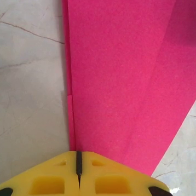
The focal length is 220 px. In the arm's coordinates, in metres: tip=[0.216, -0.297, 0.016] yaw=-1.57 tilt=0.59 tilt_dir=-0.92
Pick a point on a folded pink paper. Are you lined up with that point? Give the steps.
Folded pink paper: pixel (136, 59)
Going straight down, the gripper lands at: (76, 161)
Error right in the picture ~ 0.028 m
Error up in the picture ~ 0.045 m
Picture right, in the arm's axes = (cos(yaw), sin(yaw)) = (cos(-1.57), sin(-1.57)) = (0.001, -1.000)
Picture up, in the arm's axes = (-sin(yaw), cos(yaw)) = (1.000, 0.001)
Move = error right * picture right + error up * picture up = 0.028 * (0.001, -1.000) + 0.045 * (1.000, 0.001) = (0.045, -0.028) m
Goal = tip + move = (0.216, -0.297) + (0.045, -0.028) = (0.261, -0.325) m
Distance to move = sqrt(0.045**2 + (-0.028)**2) = 0.053 m
Lined up (within 0.02 m)? 0.053 >= 0.02, so no
